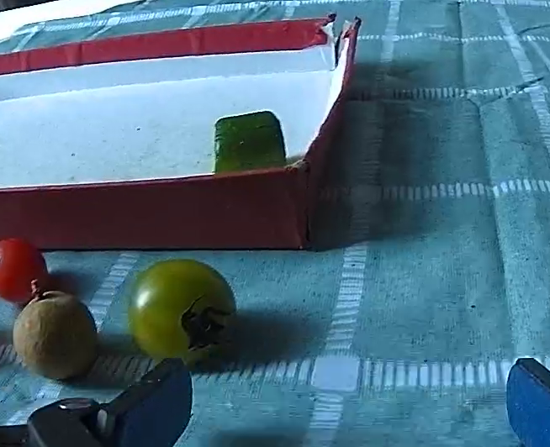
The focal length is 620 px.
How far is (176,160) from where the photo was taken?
12.42 inches

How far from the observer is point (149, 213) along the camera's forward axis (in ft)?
0.776

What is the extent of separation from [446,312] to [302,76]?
0.221 metres

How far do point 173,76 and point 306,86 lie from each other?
92 mm

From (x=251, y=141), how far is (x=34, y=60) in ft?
0.788

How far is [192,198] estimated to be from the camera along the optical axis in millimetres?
229

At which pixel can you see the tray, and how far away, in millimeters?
[61, 213], 242 millimeters

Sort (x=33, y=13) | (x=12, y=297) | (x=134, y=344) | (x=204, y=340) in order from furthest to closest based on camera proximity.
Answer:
1. (x=33, y=13)
2. (x=12, y=297)
3. (x=134, y=344)
4. (x=204, y=340)

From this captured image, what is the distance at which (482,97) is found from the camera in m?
0.332

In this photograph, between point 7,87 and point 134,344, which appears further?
point 7,87

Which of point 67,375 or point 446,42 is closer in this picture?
point 67,375

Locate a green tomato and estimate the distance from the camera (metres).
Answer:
[180, 307], 0.184 metres

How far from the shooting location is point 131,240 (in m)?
0.246

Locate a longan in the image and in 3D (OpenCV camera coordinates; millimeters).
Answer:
(54, 323), at (-70, 31, 188)

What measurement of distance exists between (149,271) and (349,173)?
12.0 cm

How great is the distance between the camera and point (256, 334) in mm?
201

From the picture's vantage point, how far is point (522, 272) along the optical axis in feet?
0.677

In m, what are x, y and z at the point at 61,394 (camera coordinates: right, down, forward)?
(-0.069, 0.054, 0.188)

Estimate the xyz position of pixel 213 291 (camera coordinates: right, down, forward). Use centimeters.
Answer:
(-1.9, 2.0, 18.8)

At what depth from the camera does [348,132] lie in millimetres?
316
